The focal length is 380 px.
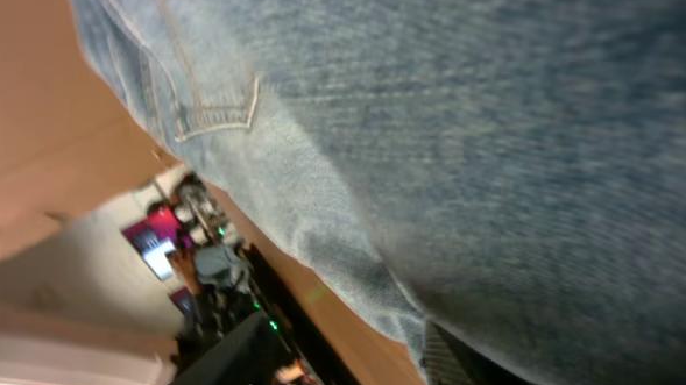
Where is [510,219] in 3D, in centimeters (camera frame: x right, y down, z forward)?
(3.0, 0.5, 6.6)

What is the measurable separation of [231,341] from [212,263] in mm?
2127

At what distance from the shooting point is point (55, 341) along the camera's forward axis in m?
0.355

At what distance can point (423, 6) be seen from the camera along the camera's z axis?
6.2 centimetres

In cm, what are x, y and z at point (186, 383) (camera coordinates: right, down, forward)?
(-2.5, 3.1, 6.1)

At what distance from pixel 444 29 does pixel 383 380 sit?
24.7 centimetres

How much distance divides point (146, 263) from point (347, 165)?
11.928 feet

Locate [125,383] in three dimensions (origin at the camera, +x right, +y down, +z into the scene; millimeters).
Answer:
(-218, 191, 376)

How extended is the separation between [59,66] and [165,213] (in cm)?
261.3

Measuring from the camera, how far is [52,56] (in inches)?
27.35

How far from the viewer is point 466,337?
0.086 metres

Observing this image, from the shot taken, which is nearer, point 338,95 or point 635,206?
point 635,206

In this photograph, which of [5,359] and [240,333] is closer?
[240,333]

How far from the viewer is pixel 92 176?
0.802 m

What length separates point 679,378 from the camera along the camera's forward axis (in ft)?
0.185

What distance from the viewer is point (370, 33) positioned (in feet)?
0.240

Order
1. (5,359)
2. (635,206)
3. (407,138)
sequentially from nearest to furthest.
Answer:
1. (635,206)
2. (407,138)
3. (5,359)

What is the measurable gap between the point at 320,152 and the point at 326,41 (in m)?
0.029

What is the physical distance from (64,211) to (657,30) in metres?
0.979

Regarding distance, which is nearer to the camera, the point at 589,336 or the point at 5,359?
the point at 589,336

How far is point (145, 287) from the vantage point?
11.088 ft

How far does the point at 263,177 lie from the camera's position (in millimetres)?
138

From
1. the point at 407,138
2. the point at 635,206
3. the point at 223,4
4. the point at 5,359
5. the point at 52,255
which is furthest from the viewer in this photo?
the point at 52,255
